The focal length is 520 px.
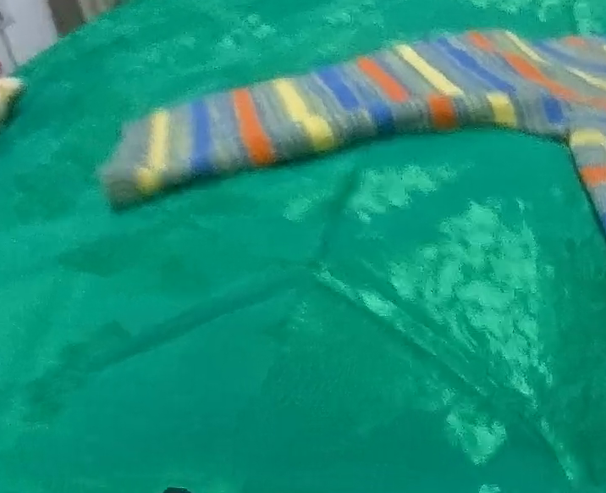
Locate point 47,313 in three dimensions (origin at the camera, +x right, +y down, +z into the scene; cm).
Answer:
(-10.6, 2.2, 19.7)

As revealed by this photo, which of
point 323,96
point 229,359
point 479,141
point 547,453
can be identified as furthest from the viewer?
point 323,96

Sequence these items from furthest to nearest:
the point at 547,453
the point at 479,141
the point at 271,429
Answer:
the point at 479,141 > the point at 271,429 > the point at 547,453

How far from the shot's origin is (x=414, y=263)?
0.17m

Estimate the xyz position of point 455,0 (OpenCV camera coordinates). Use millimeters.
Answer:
(122, -227, 422)

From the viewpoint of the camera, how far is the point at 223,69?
36.9 cm

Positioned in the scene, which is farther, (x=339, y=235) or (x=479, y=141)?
(x=479, y=141)

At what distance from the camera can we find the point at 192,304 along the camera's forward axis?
0.584ft

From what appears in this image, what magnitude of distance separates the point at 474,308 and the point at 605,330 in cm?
4.0

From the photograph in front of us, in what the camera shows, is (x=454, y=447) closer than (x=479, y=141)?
Yes

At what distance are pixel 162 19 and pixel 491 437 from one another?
64.3cm

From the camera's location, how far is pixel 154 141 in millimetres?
291

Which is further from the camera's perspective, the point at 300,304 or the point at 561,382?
the point at 300,304

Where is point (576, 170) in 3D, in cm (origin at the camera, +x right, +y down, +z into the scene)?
(11.0, -3.5, 19.4)

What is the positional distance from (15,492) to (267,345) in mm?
96

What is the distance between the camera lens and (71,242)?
0.769 ft

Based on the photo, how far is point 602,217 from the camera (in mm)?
165

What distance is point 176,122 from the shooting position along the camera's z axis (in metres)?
0.30

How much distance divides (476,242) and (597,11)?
14.18 inches

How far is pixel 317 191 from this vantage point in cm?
21.3

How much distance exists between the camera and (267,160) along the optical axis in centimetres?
24.3

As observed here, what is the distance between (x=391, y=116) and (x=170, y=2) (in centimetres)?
63.0

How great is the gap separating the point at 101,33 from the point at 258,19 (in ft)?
1.10
